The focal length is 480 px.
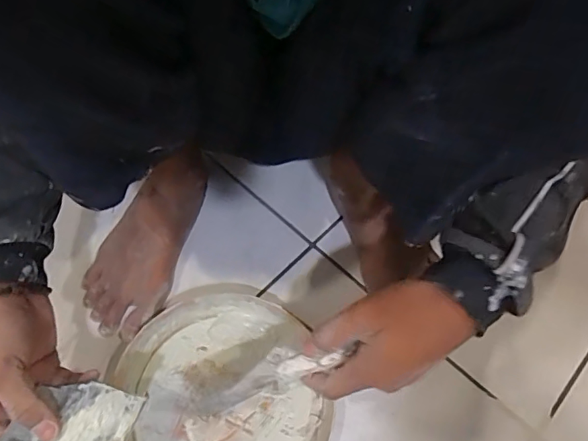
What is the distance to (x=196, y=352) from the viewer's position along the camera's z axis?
492 mm

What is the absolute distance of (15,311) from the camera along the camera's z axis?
34.9 cm

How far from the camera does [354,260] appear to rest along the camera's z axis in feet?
1.84

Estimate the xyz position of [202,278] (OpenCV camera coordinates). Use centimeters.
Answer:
(-10.5, 6.7, 54.2)

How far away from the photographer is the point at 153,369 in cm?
47.8

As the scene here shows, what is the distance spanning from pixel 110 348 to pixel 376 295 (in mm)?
297

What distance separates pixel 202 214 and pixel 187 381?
0.19 meters

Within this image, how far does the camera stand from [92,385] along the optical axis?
14.41 inches

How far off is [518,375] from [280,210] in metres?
0.32

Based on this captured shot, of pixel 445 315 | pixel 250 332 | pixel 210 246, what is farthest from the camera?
pixel 210 246

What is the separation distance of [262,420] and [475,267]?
10.30 inches

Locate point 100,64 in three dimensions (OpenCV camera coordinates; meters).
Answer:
(-0.114, -0.090, 0.283)

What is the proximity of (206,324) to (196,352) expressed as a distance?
3.1 centimetres

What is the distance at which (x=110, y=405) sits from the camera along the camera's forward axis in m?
0.36

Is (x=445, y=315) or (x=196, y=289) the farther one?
(x=196, y=289)

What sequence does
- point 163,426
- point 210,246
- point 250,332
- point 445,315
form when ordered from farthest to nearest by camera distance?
point 210,246 → point 250,332 → point 163,426 → point 445,315

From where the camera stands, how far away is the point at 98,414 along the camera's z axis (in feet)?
1.18

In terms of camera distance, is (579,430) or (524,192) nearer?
(524,192)

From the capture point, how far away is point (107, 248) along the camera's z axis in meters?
0.53

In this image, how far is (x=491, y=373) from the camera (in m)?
0.50

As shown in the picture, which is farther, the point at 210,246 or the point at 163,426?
the point at 210,246

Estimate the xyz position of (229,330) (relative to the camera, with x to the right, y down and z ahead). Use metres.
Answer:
(-0.069, 0.117, 0.502)

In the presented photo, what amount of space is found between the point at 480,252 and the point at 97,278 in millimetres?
386
